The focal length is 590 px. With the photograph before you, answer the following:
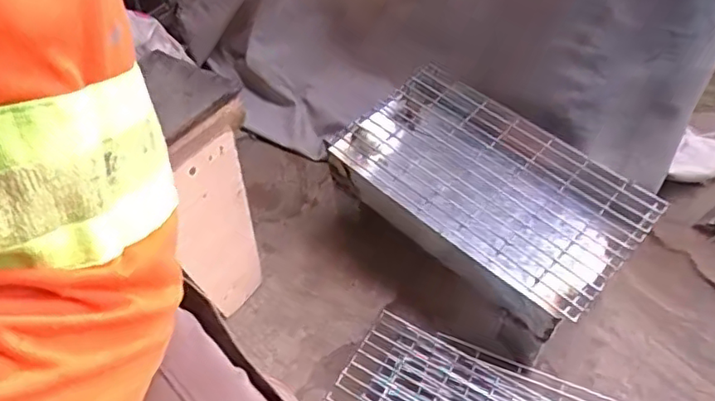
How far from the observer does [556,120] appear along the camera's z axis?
2.780 ft

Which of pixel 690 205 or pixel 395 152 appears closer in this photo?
pixel 395 152

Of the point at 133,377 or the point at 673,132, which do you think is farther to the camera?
the point at 673,132

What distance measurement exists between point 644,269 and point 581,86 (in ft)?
1.048

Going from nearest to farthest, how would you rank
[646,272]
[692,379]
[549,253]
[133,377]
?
1. [133,377]
2. [549,253]
3. [692,379]
4. [646,272]

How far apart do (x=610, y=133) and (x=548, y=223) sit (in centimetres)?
21.4

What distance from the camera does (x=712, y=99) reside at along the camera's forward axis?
126.3 cm

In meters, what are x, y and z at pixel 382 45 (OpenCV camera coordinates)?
(0.052, -0.318, 1.218)

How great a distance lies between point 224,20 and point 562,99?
2.094 feet

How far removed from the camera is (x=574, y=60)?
79.2 centimetres

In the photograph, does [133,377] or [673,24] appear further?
[673,24]

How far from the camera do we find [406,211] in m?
0.759

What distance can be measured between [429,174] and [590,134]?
24.0cm

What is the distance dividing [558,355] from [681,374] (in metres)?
0.170

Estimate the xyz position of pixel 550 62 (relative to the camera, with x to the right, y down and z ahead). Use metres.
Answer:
(0.268, -0.192, 0.822)

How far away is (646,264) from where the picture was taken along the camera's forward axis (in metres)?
0.919

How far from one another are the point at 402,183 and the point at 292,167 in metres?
0.291

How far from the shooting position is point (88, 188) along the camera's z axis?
0.543ft

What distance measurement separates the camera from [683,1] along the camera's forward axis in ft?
2.311

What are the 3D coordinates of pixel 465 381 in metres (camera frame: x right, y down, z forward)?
(0.136, 0.227, 0.741)

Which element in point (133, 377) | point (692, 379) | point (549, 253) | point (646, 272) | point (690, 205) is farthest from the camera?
point (690, 205)

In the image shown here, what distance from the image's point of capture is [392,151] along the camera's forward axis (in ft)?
2.702

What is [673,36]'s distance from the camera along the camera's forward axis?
73.1 centimetres
